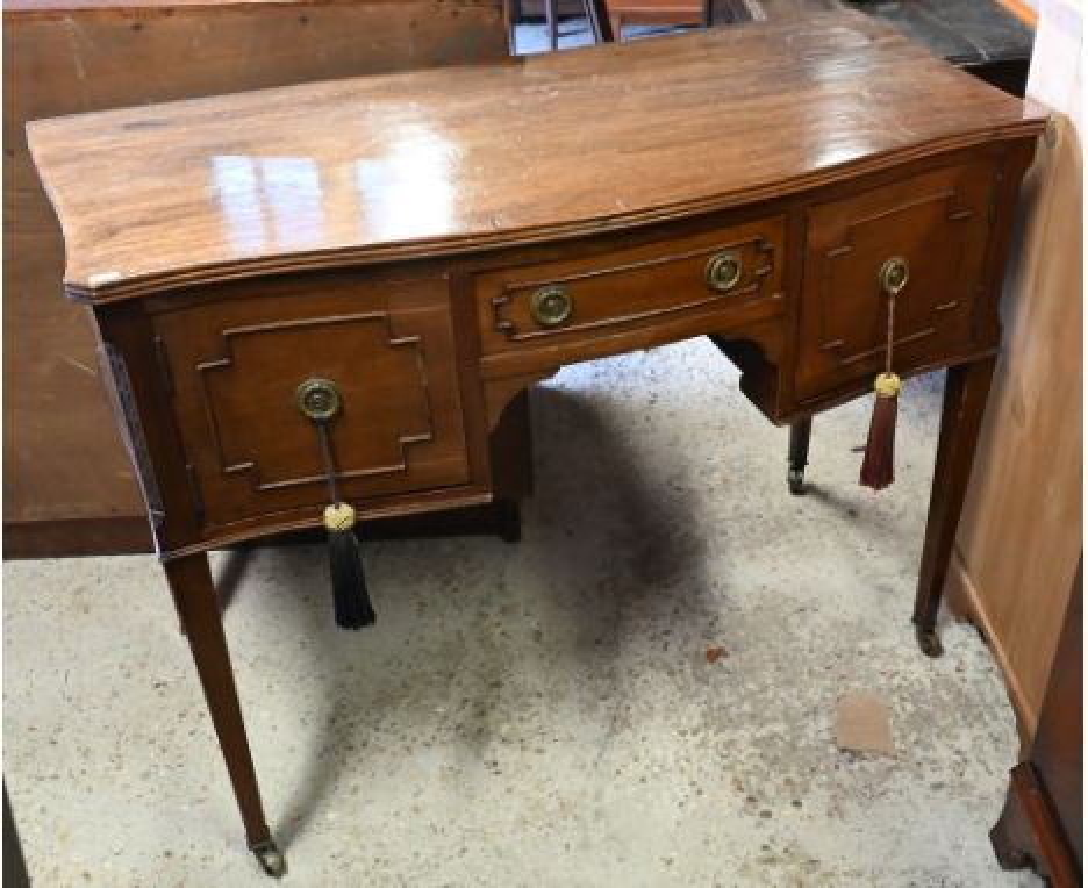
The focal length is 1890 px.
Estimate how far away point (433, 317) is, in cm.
187.2
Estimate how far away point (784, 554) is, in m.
2.665
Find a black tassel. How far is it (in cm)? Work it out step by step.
Pixel: (347, 568)
Opposite edges: (338, 503), (356, 628)
Apparent size = sqrt((356 - 338)**2 + (628 - 503)**2) = 126 px
Physical size ~ 13.4 cm
Distance = focal length * physical size / apparent size = 1890 * 13.4 / 126 = 201.0 cm
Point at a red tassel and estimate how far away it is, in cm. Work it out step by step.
Pixel: (882, 435)
Opposite edges: (875, 489), (889, 373)
Apparent size = sqrt((889 - 875)**2 + (489 - 373)**2) = 117 px
Physical size ~ 13.1 cm
Distance = focal length * physical size / apparent size = 1890 * 13.1 / 117 = 211.6 cm
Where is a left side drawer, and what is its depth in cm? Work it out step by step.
Pixel: (294, 347)
Opposite edges: (170, 394), (459, 389)
Apparent size = sqrt((459 - 170)**2 + (394 - 389)**2) = 289 px
Physical size ~ 28.8 cm
Distance = focal length * physical size / apparent size = 1890 * 28.8 / 289 = 188.3 cm
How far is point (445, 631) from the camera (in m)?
2.547
